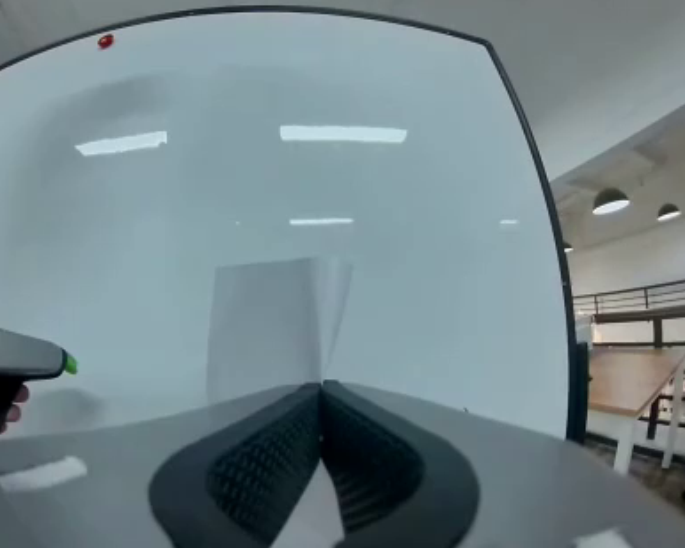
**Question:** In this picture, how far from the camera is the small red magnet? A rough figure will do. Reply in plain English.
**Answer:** Maybe 249mm.

